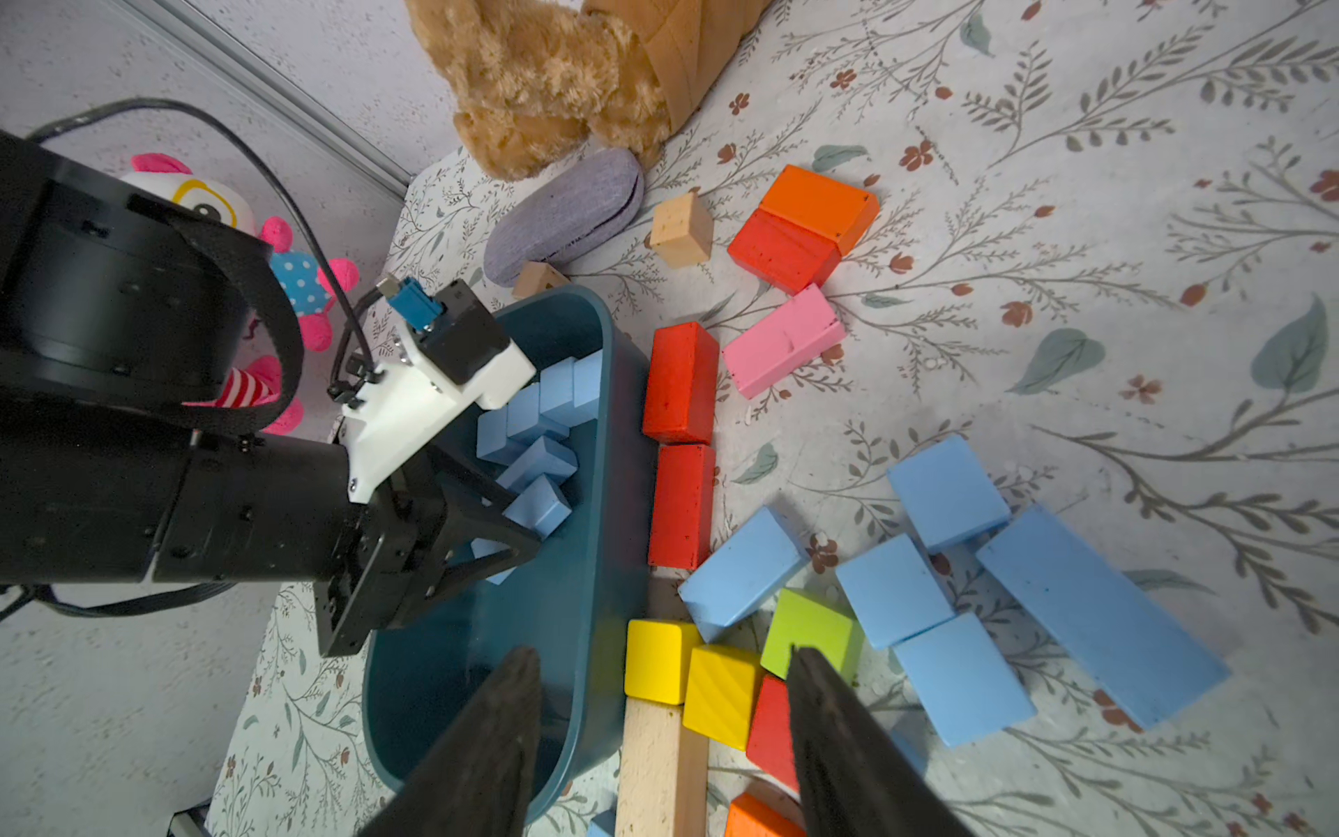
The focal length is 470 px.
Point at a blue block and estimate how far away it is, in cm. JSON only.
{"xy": [1123, 637], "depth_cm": 14.8}
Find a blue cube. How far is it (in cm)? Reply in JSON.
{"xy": [955, 507], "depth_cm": 17.0}
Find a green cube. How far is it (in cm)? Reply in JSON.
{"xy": [806, 623], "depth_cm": 18.5}
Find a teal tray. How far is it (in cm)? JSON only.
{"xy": [565, 605], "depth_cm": 28.7}
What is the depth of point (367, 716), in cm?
25.2
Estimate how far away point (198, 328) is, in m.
0.143
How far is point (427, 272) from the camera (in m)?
0.536
